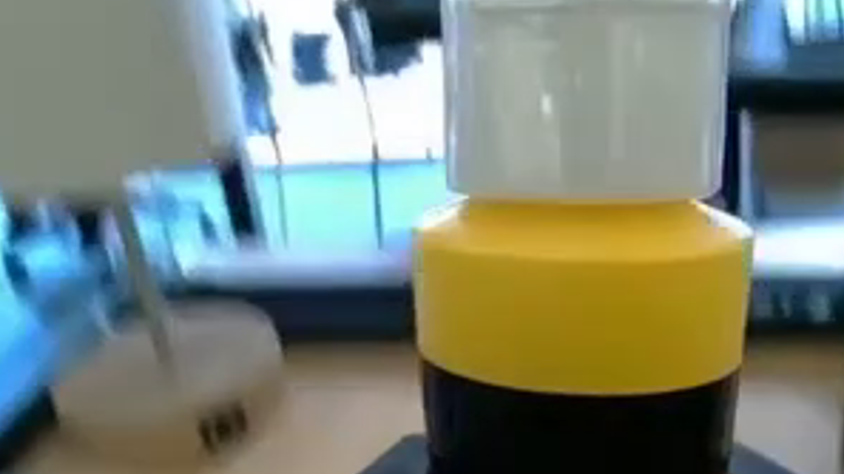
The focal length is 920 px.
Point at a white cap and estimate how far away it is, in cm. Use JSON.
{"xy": [586, 21], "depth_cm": 7.6}
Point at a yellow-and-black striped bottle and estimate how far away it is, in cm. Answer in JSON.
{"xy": [578, 276], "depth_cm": 7.7}
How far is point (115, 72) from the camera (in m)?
0.437
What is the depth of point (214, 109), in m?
0.477
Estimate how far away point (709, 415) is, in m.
0.085
